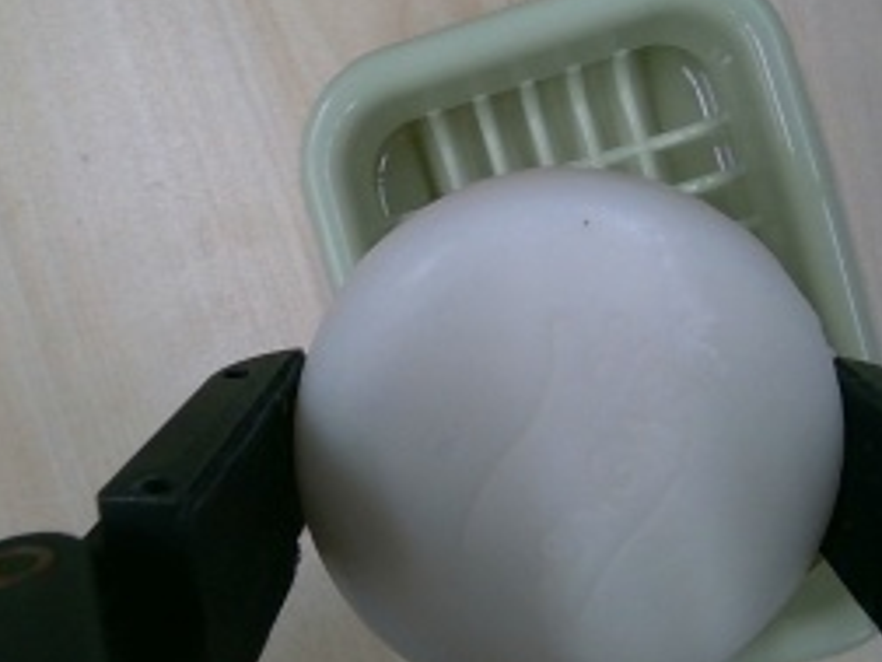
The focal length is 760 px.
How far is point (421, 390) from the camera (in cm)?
7.8
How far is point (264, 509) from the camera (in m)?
0.08
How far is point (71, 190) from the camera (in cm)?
16.3
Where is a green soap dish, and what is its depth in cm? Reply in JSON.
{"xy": [628, 75], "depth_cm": 13.5}
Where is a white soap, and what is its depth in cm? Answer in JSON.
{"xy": [572, 422], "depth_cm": 7.7}
